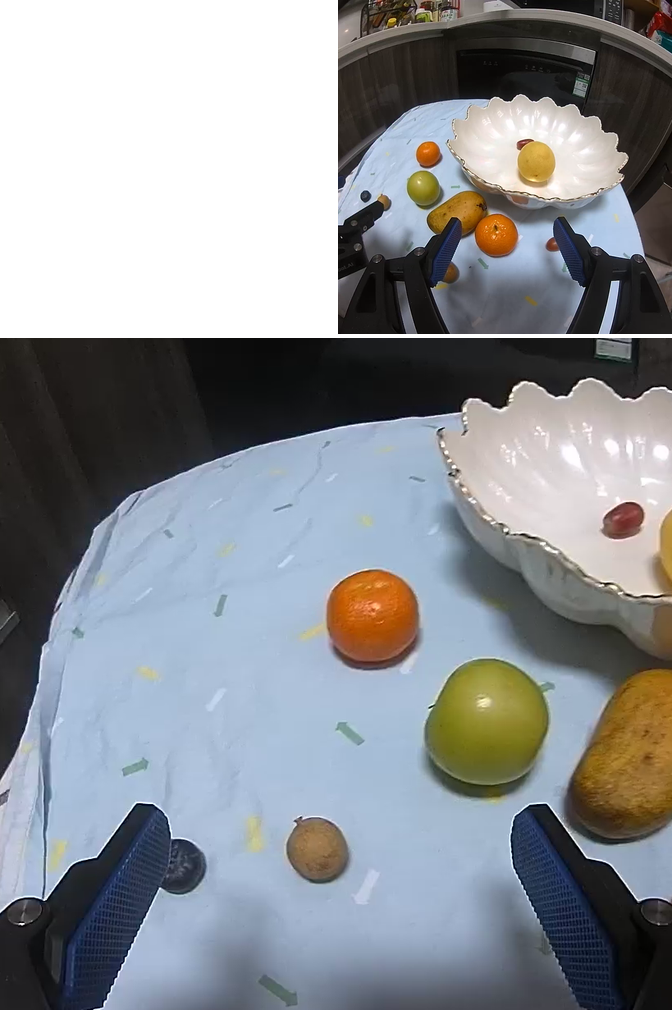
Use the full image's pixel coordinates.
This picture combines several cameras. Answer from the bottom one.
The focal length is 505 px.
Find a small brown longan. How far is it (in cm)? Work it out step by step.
Location: (315, 846)
Edges: (285, 850), (349, 850)
Apparent size = 349 - 285 = 64 px
Actual size ≈ 2.3 cm
Distance from the camera = focal length × actual size / apparent size = 505 × 2.3 / 64 = 18.1 cm
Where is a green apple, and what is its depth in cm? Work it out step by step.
Location: (486, 734)
Edges: (462, 784), (514, 665)
Apparent size = √((514 - 462)² + (784 - 665)²) = 130 px
Actual size ≈ 4.7 cm
Distance from the camera = focal length × actual size / apparent size = 505 × 4.7 / 130 = 18.3 cm
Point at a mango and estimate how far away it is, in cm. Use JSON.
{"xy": [639, 753], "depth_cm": 15.6}
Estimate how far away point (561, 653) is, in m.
0.23
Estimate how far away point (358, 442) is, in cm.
41.9
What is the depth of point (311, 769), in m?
0.21
